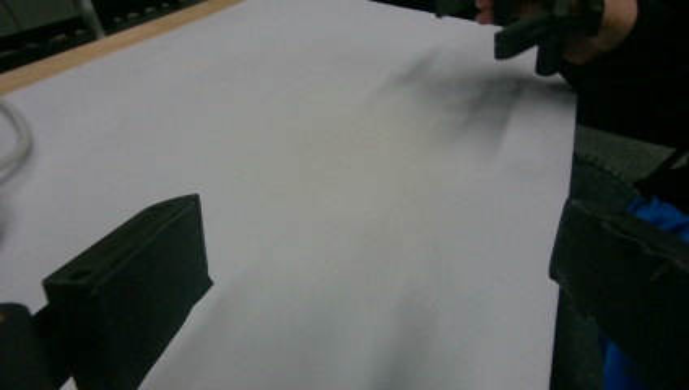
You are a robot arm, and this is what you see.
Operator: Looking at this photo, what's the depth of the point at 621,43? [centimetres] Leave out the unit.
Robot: 33.4
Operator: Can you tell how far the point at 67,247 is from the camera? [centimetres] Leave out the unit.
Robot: 22.0
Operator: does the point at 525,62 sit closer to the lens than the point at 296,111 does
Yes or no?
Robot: No.
